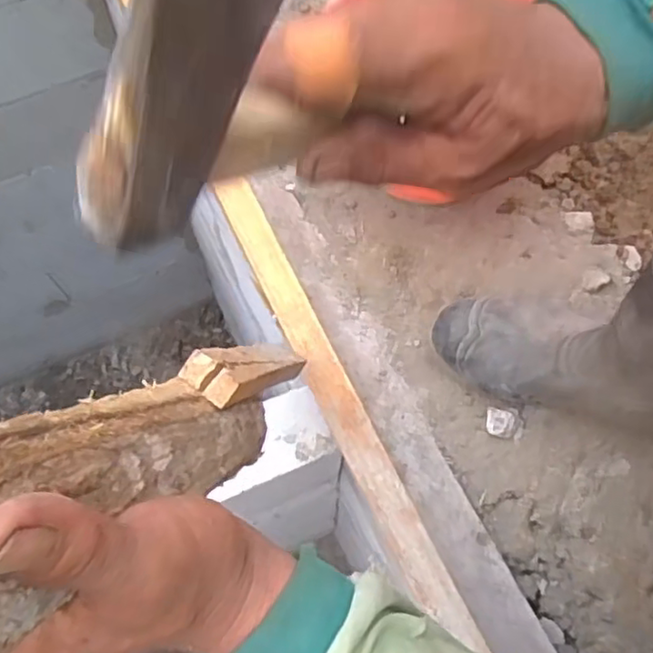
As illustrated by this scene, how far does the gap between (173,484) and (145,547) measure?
93 mm

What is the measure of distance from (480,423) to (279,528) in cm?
104.0

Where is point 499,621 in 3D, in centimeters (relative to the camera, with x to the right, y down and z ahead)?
(15.3, 26.1, 57.8)

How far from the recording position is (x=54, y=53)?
4.004 feet

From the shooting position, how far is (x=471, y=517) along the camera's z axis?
2.003 feet

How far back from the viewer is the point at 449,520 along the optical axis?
1.997 feet

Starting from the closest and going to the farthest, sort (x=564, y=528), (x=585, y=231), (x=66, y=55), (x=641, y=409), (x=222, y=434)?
(x=222, y=434), (x=641, y=409), (x=564, y=528), (x=585, y=231), (x=66, y=55)

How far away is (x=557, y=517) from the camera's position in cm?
62.3

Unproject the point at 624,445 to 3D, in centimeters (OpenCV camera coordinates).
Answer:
(28.3, 11.3, 62.2)

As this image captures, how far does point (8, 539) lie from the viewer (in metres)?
0.17

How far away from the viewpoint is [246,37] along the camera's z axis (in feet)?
0.54

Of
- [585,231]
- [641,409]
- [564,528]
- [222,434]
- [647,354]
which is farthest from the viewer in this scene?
[585,231]

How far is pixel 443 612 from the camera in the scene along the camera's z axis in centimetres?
52.2

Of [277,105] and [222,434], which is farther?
[222,434]

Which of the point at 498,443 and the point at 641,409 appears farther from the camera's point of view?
the point at 498,443

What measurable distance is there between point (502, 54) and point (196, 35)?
0.407 feet

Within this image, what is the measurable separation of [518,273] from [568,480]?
21.3cm

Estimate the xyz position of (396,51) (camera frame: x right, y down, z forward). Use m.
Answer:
(0.022, -0.089, 0.211)

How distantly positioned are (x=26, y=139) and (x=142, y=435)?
1254 millimetres

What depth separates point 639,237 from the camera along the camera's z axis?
0.69 metres

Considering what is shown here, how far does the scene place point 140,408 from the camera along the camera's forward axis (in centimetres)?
30.3

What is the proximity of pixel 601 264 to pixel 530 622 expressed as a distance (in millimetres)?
361
